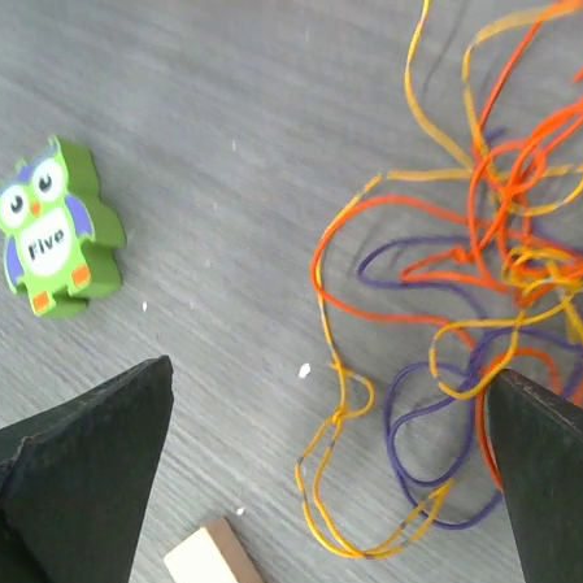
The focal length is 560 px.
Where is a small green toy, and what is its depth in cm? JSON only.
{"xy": [57, 223], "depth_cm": 23.9}
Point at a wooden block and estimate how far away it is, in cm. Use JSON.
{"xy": [210, 568], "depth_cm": 20.9}
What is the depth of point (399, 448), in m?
0.198
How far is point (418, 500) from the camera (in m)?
0.195
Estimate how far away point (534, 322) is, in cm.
18.3
